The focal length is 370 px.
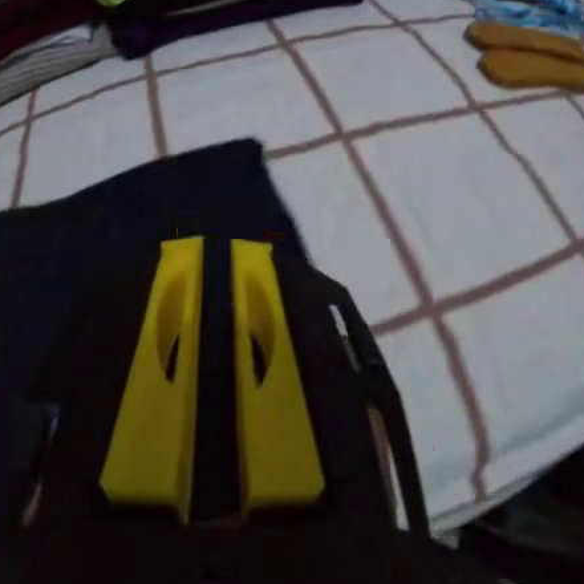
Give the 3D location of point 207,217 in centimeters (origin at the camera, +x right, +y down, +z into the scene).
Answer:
(-8.4, -7.6, 36.2)

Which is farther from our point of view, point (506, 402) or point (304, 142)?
point (304, 142)

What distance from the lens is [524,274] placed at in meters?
0.348

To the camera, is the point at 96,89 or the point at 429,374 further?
the point at 96,89

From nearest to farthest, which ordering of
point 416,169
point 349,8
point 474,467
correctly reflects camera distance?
1. point 474,467
2. point 416,169
3. point 349,8

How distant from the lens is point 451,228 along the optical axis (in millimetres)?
368

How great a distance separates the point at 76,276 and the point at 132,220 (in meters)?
0.083

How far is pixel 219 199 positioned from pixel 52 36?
439 mm

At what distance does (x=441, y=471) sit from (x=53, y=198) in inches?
20.13

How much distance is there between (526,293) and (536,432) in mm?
131

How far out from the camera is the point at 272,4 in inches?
21.07

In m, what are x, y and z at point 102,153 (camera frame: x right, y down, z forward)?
(-0.240, -0.183, 0.418)

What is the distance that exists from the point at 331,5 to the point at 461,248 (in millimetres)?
522

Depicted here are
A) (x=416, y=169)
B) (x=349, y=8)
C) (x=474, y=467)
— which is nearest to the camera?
(x=474, y=467)

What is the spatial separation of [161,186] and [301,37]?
364mm

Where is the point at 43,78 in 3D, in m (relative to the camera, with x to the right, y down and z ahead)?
(-0.419, -0.383, 0.488)

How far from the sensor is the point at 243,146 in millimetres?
409

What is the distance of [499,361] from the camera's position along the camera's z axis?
0.314m

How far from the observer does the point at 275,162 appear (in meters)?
0.404

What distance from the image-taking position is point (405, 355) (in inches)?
12.44

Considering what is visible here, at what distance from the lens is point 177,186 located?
0.382 metres

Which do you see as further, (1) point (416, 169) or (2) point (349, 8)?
(2) point (349, 8)

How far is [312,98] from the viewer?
452 mm
